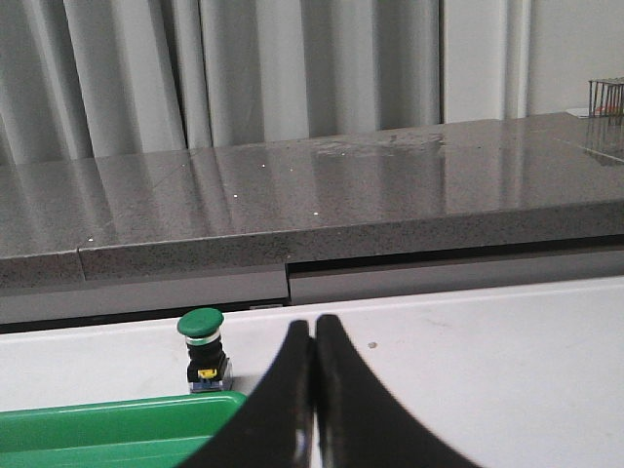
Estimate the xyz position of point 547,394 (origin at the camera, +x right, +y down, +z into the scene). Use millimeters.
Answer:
(194, 140, 395)

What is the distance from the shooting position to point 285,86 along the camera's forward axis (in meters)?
1.099

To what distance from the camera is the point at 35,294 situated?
566 mm

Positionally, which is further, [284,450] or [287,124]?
[287,124]

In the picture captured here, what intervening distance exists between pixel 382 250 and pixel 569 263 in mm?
221

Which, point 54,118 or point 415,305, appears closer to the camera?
point 415,305

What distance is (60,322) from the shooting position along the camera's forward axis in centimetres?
58.1

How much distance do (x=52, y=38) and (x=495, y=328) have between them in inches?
41.43

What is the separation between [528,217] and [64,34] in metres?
1.026

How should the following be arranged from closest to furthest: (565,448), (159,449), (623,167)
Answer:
1. (565,448)
2. (159,449)
3. (623,167)

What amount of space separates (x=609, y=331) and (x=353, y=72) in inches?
31.35

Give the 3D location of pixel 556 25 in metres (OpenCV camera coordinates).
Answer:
(0.530, -0.422, 1.038)

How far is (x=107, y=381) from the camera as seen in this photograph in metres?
0.468

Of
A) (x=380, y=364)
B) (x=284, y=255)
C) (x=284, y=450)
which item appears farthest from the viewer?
(x=284, y=255)

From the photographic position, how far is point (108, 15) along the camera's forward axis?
3.463 ft

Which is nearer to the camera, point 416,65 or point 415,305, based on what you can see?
point 415,305

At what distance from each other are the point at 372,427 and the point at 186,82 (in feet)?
3.614

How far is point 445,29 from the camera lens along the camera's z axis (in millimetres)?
1046

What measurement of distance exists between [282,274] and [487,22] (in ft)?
2.617

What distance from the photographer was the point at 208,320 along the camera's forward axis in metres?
0.406

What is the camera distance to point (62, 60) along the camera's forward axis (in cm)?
106.7

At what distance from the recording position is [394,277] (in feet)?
1.853

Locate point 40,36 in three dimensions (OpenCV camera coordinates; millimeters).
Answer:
(-575, -399, 1038)
